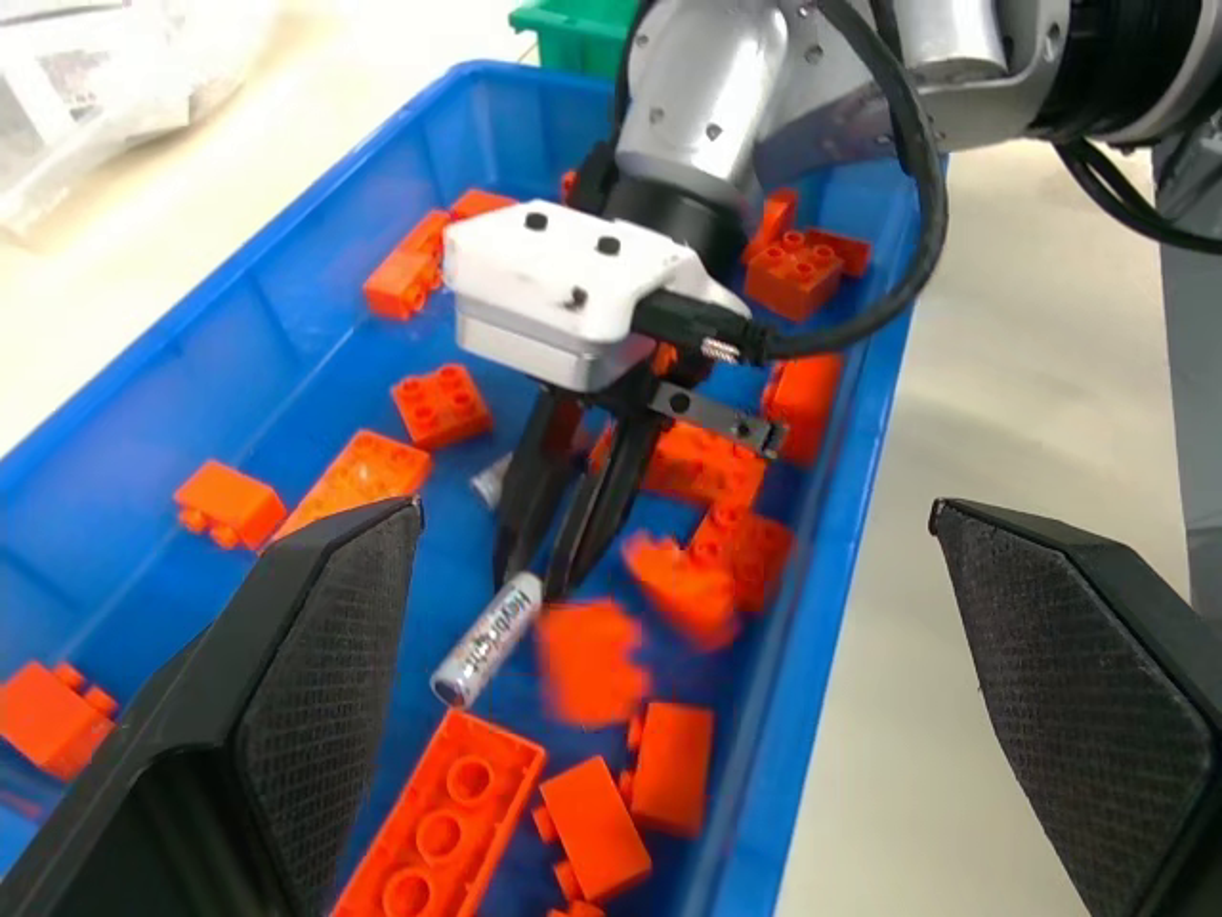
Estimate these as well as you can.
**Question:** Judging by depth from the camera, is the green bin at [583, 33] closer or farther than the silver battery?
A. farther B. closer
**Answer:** A

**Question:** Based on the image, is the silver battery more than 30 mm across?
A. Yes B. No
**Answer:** B

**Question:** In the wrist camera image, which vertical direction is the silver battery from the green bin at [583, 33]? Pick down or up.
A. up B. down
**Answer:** B

